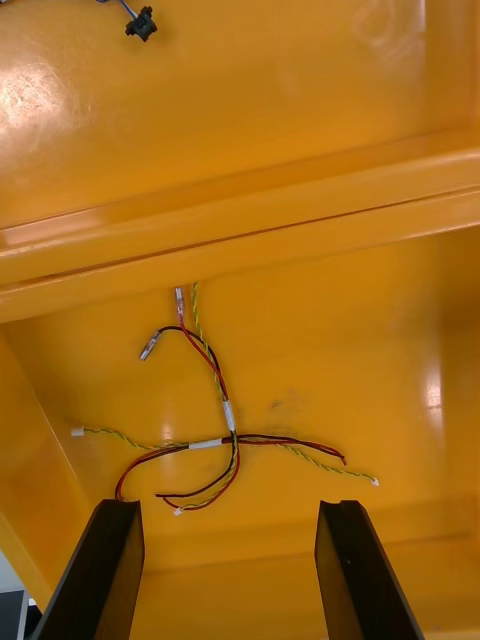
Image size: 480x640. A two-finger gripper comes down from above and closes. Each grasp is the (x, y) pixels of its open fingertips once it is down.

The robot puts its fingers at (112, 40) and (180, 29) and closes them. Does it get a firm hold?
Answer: Yes

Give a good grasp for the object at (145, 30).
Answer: [[122, 2], [172, 62]]

